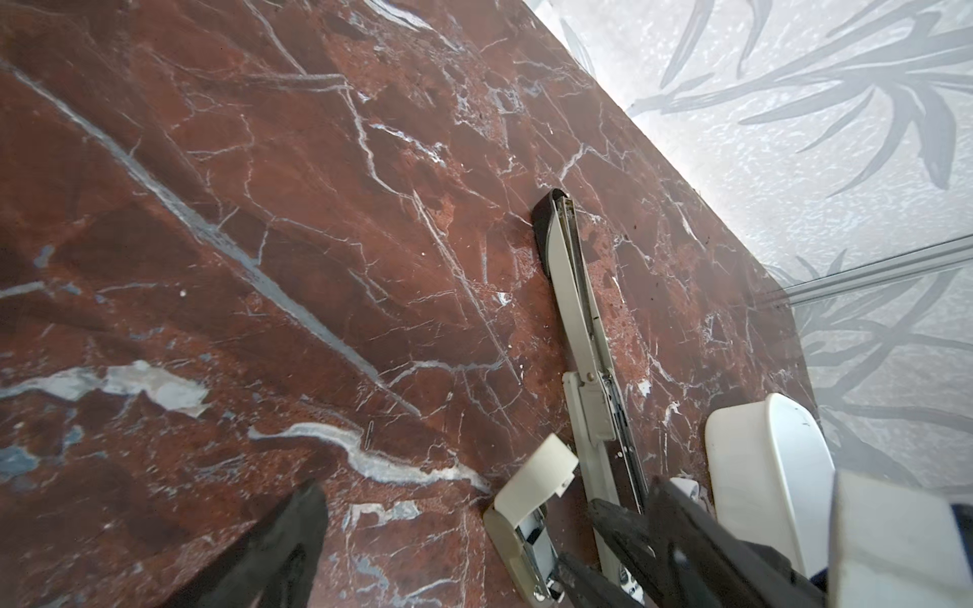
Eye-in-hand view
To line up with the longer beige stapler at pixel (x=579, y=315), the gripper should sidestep right.
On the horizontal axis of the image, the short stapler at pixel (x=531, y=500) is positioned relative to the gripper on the right.
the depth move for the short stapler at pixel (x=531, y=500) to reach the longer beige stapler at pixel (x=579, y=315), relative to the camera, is farther
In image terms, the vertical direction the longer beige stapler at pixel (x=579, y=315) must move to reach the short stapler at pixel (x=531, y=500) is down.
